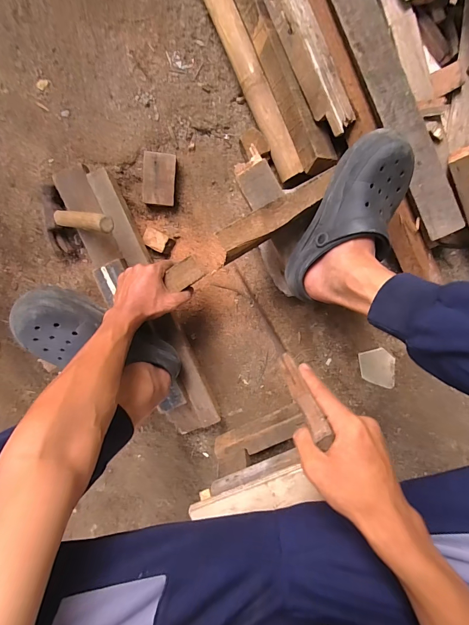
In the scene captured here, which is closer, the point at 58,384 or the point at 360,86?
the point at 58,384

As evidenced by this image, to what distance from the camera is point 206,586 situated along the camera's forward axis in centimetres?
31.8

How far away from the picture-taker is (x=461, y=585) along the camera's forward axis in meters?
0.262

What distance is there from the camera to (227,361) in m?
0.726

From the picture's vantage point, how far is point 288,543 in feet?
1.216

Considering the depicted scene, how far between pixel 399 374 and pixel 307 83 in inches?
23.79

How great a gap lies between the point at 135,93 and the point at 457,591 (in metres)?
0.828

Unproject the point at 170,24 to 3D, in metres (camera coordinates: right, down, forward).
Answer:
(-0.121, -0.544, 0.632)

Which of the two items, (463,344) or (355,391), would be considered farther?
(355,391)

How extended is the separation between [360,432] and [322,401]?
45mm

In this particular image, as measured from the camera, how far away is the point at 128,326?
46.5cm

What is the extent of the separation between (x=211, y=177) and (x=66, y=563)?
64.0 centimetres

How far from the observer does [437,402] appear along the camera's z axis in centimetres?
75.5

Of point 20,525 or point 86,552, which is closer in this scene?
point 20,525

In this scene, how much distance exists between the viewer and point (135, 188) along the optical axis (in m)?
0.691

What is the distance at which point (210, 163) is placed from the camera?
679 millimetres

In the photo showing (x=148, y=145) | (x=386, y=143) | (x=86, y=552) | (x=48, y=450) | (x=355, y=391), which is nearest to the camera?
(x=48, y=450)

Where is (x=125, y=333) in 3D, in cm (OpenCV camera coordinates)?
(-14.7, 2.9, 45.2)

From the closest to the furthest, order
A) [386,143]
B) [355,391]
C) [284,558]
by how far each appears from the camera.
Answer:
[284,558] → [386,143] → [355,391]

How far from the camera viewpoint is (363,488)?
0.282 m

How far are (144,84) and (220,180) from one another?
22.5 centimetres

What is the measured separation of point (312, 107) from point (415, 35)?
0.229 m

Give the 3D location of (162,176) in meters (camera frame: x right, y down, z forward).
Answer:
(-0.140, -0.264, 0.650)
